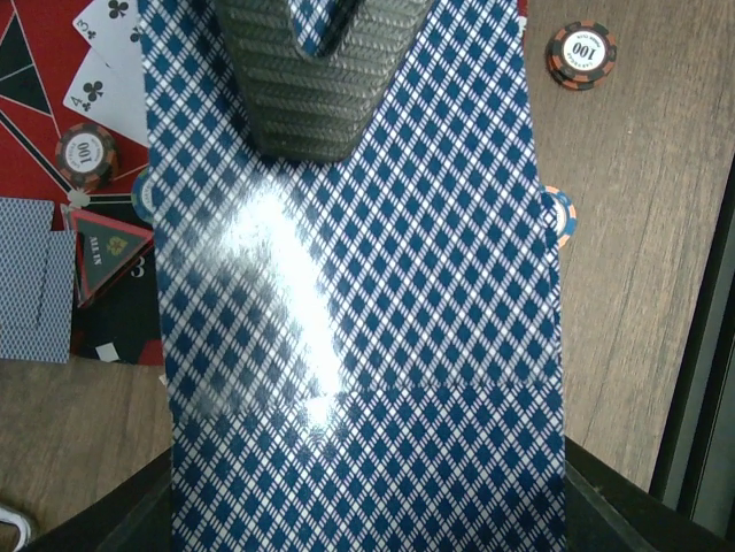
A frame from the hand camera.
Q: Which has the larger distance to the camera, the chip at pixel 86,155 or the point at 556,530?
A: the chip at pixel 86,155
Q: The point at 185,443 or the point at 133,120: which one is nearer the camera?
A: the point at 185,443
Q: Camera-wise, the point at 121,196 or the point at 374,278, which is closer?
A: the point at 374,278
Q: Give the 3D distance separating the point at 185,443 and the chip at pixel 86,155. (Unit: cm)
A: 29.2 cm
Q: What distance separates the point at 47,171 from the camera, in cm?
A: 30.4 cm
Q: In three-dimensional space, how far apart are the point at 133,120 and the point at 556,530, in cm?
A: 33.4 cm
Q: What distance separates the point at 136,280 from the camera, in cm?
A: 29.5 cm
